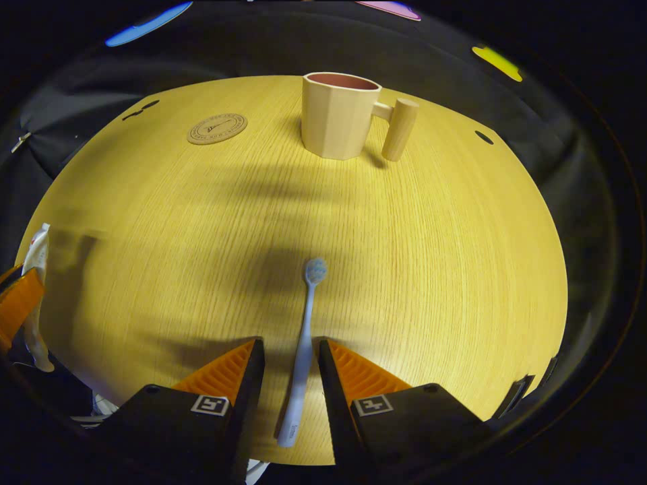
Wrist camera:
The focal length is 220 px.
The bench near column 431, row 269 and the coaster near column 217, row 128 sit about 33cm from each other.
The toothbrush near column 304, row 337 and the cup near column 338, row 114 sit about 22cm from each other.
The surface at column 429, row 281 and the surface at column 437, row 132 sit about 31cm from each other.
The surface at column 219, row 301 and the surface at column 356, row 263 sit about 11cm from each other.
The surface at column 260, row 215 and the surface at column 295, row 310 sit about 10cm from each other.
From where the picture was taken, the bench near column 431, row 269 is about 18cm away.
